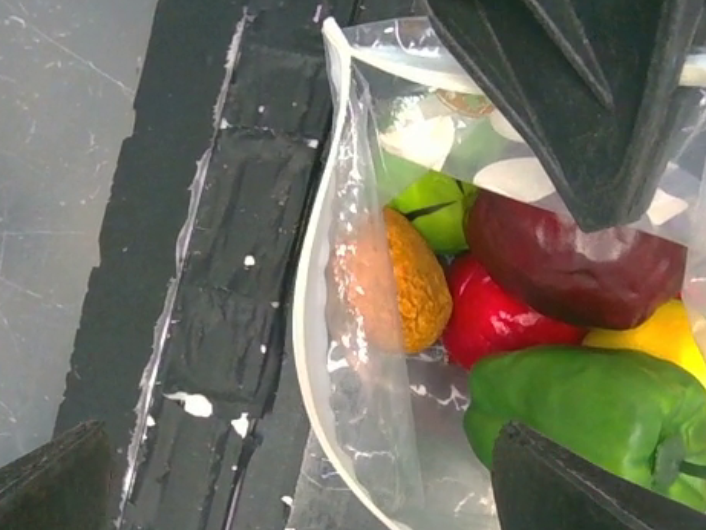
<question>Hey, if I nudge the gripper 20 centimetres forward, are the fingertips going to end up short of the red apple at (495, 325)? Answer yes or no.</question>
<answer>No</answer>
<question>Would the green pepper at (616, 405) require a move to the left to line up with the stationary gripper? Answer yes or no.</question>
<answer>Yes</answer>
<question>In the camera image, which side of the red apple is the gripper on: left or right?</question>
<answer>Left</answer>
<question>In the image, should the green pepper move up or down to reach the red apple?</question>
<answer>Up</answer>
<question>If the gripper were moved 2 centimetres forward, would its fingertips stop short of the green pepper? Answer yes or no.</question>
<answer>Yes</answer>
